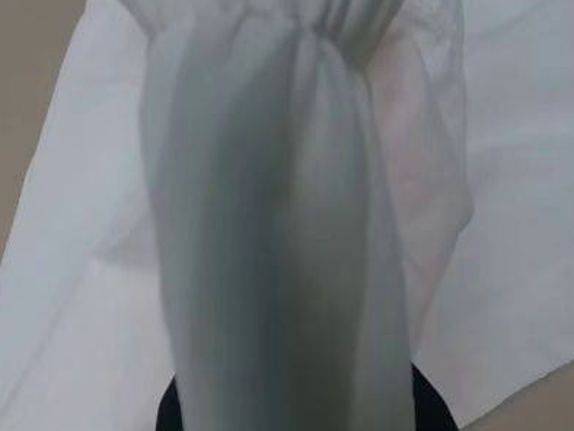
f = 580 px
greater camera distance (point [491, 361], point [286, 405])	point [491, 361]
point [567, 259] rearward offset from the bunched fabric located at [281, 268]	0.107 m
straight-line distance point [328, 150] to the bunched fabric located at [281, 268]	0.016 m
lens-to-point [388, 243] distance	0.076 m
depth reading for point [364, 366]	0.069 m
